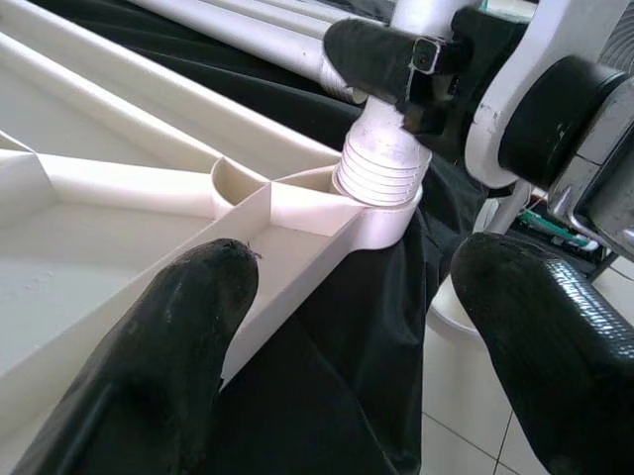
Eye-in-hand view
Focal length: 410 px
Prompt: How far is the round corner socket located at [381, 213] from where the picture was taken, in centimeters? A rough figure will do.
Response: 23

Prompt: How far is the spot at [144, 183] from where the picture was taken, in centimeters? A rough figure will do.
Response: 22

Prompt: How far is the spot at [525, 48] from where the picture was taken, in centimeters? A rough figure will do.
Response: 13

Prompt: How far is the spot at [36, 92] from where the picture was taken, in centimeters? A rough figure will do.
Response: 30

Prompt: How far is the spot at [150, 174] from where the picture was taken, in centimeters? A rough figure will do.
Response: 22

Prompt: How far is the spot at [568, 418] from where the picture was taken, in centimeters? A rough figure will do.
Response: 6

